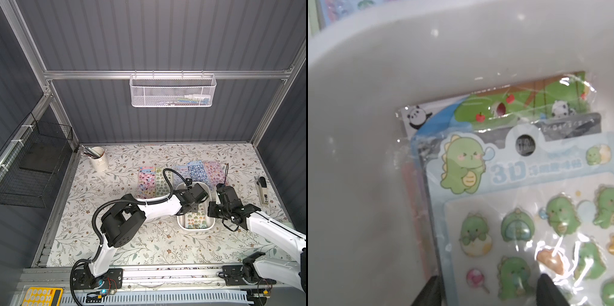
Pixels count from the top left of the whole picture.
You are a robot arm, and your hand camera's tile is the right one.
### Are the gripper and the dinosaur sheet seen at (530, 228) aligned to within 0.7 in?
No

